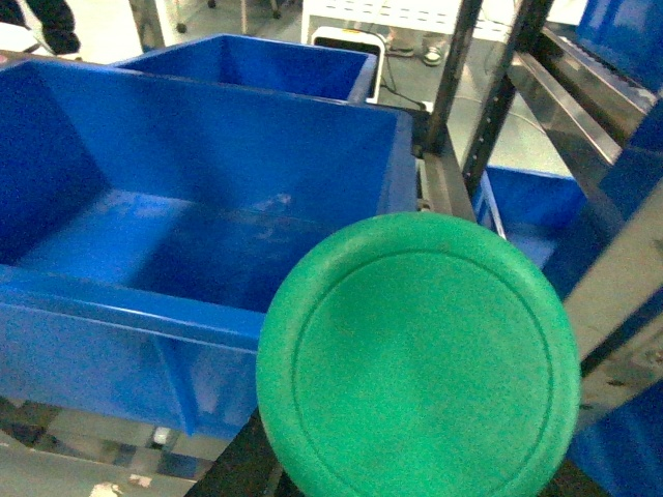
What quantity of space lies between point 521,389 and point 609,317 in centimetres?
25.4

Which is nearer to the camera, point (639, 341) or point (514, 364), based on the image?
point (514, 364)

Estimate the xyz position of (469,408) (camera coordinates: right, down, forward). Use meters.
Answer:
(0.021, 0.025, 0.066)

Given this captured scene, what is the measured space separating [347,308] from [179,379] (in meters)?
0.24

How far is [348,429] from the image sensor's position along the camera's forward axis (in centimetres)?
6.6

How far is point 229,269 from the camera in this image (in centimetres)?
49.1

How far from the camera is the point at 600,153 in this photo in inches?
16.07

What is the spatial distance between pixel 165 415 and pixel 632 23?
804 mm

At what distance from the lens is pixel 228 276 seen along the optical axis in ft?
1.58

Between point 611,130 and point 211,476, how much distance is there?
56.0 cm

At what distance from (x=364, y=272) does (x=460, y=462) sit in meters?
0.03

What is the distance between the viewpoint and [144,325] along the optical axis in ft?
0.69

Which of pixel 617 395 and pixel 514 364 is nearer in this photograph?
pixel 514 364

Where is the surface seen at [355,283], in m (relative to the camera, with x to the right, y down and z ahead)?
(0.002, 0.004, 0.065)

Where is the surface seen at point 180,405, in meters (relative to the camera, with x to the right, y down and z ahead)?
(-0.109, 0.103, 0.282)

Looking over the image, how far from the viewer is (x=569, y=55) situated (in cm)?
64.2

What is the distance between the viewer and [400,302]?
66 mm

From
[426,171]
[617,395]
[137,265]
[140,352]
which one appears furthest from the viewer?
[426,171]

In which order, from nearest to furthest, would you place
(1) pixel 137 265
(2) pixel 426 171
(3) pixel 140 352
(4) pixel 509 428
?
(4) pixel 509 428 < (3) pixel 140 352 < (1) pixel 137 265 < (2) pixel 426 171

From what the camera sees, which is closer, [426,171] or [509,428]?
[509,428]

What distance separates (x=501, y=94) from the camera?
2.681ft

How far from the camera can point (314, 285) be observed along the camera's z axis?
0.210 feet
